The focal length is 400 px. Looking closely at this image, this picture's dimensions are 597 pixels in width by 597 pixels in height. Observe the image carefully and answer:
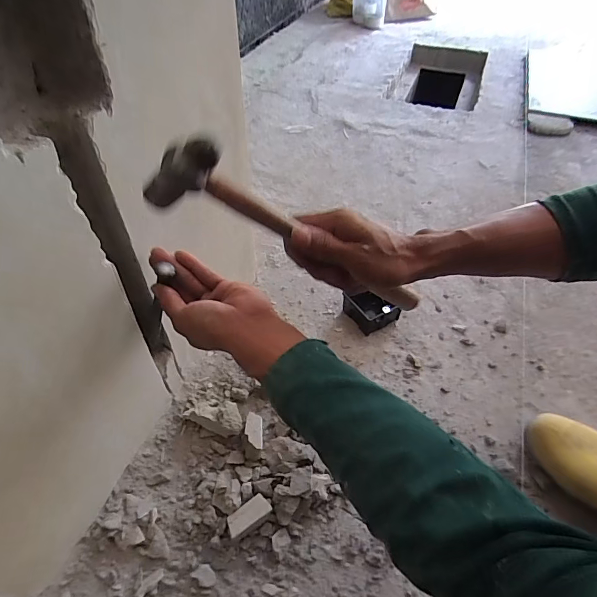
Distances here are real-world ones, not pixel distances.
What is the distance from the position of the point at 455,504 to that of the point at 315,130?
1130mm

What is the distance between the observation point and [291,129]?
3.872ft

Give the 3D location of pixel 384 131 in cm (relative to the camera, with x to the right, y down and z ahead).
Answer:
(25.3, -49.2, 117.5)

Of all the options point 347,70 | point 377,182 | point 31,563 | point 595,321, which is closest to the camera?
point 31,563

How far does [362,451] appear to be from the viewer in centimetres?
28.8

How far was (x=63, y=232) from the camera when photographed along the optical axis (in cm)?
31.8

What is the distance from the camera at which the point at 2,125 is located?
0.292m

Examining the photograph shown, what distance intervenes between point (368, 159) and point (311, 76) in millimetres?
613

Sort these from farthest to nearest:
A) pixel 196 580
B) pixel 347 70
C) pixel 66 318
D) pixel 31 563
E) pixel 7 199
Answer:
1. pixel 347 70
2. pixel 196 580
3. pixel 31 563
4. pixel 66 318
5. pixel 7 199

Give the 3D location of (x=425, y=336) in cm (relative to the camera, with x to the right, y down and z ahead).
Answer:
(21.8, 6.5, 68.1)

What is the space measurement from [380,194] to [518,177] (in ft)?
1.197

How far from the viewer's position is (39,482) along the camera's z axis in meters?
0.383

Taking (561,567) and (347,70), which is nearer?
(561,567)

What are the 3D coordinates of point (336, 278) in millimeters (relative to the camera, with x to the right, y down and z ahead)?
(36, -20, 387)

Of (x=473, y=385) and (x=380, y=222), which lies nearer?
(x=473, y=385)

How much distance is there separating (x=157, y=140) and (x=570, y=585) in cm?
42.9

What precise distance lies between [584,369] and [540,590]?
1.835ft

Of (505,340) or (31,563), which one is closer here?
(31,563)

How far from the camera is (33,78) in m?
0.311

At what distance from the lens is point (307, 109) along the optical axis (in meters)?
1.288

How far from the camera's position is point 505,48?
1667 millimetres

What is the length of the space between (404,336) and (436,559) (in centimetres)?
46.1

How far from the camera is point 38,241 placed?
297 millimetres
